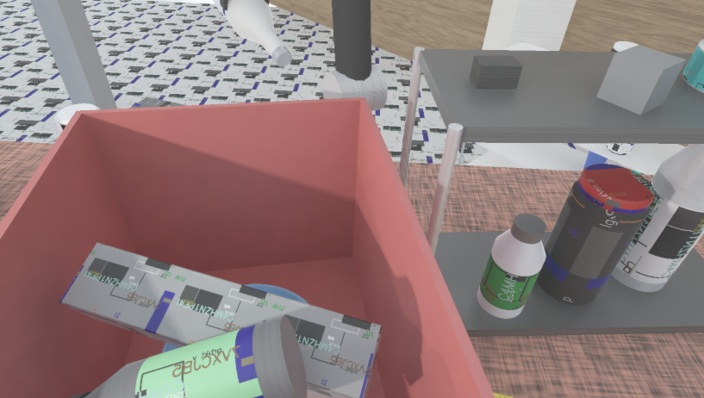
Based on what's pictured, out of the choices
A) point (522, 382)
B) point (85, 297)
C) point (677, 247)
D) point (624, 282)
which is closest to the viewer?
point (85, 297)

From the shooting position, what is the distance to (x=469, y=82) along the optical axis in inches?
14.26

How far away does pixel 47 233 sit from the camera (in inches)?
12.12

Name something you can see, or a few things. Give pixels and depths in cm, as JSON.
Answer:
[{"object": "box", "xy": [221, 311], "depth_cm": 27.3}, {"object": "bottle", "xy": [252, 21], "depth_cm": 74.6}, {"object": "block", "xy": [495, 71], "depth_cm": 34.4}]

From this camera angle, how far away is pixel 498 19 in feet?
8.558

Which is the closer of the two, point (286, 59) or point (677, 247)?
point (677, 247)

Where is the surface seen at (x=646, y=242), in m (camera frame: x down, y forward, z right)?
(0.048, 0.478, 0.324)

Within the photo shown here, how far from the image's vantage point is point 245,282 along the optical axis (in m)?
0.513

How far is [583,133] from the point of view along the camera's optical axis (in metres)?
0.311

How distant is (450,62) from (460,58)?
1.6 cm

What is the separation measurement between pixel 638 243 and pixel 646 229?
2.1 centimetres

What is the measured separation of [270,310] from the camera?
27.3 cm

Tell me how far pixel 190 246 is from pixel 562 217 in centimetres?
40.9

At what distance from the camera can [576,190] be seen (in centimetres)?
43.5

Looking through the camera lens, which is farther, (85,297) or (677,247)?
(677,247)

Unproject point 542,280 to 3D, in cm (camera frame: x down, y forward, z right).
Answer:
(9.3, 49.8, 21.8)

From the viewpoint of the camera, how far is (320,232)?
1.687 ft

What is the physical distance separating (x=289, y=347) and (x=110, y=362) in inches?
10.16
